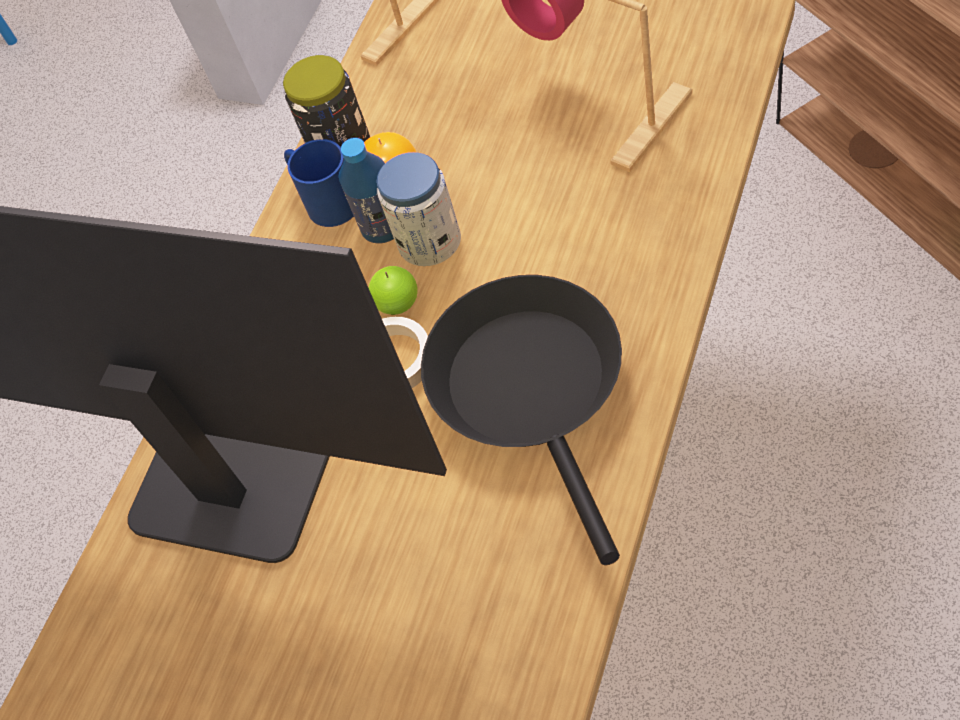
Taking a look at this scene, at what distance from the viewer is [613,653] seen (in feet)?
6.43

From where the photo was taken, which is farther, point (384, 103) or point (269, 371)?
point (384, 103)

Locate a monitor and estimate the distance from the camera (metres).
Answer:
[208,367], 1.151 metres

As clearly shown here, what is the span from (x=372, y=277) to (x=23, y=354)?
1.441 ft

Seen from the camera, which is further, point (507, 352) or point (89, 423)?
point (89, 423)

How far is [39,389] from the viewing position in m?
1.32

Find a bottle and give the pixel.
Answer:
(364, 190)

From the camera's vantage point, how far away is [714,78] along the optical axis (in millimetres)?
1647

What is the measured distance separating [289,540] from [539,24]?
0.77m

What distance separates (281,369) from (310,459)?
0.33 m

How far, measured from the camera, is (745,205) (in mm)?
2398

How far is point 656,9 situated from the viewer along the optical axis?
5.704 feet

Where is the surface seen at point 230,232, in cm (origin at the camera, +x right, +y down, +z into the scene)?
(-54.5, -27.8, 260.0)

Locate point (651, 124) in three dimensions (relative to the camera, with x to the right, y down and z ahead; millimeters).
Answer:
(231, -317, 1603)

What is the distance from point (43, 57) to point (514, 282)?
205.1cm

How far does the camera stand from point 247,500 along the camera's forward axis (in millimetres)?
1406

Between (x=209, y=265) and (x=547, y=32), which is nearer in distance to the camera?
(x=209, y=265)

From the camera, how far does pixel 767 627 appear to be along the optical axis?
76.32 inches

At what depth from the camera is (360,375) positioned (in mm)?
1078
